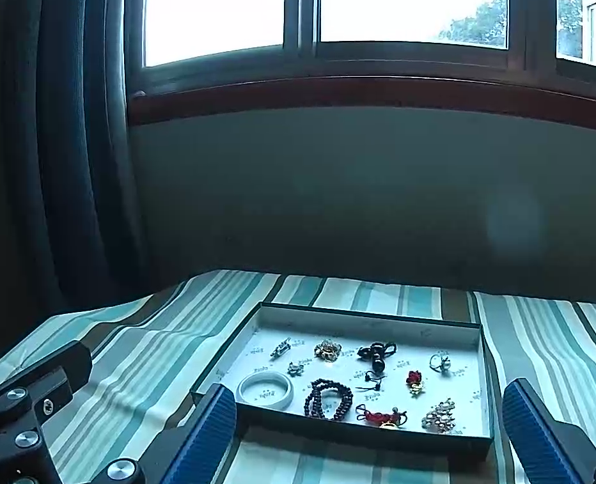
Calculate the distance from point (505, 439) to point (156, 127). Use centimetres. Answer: 105.1 cm
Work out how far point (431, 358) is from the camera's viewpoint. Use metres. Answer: 0.481 m
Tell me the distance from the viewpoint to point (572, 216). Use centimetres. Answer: 76.7 cm
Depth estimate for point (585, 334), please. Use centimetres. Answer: 50.3 cm
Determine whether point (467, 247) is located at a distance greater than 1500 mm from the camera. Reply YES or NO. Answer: NO
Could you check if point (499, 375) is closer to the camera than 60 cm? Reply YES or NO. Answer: YES
